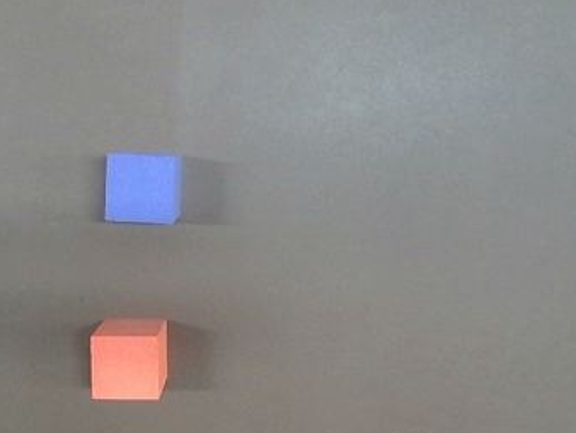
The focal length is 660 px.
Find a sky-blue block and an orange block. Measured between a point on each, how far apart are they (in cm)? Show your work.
Sky-blue block: at (144, 181), depth ≈ 58.0 cm
Orange block: at (128, 348), depth ≈ 60.0 cm
Difference in the image plane ≈ 15.2 cm
Depth difference = 60.0 − 58.0 = 2.0 cm
Distance = √(difference in the image plane² + depth difference²) = √(15.2² + 2.0²) = 15.3 cm
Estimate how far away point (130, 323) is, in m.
0.65
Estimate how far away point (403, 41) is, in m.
0.62
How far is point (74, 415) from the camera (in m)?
0.67
